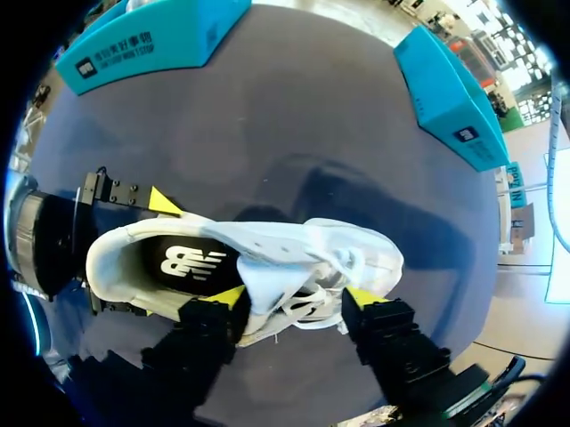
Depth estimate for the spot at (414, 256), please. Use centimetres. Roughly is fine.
Estimated at 26 centimetres.
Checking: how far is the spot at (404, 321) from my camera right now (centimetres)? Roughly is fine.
Depth: 7 centimetres.
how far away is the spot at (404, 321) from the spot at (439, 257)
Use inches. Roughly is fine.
12 inches
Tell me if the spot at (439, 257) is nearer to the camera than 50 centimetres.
Yes
